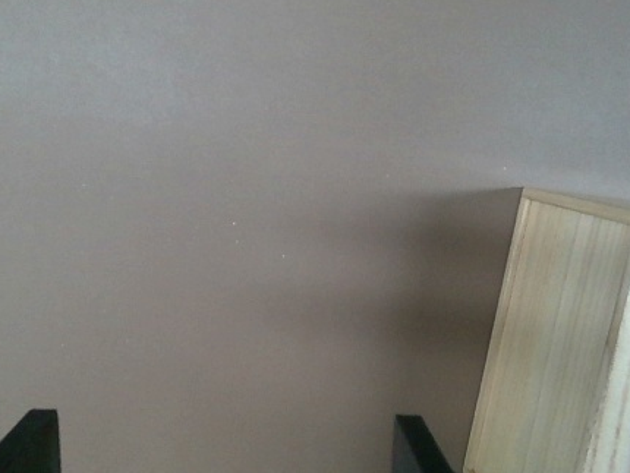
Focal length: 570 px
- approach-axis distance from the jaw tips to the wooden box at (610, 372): 10 in.
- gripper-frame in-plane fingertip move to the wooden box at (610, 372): 11 in right and 3 in down.
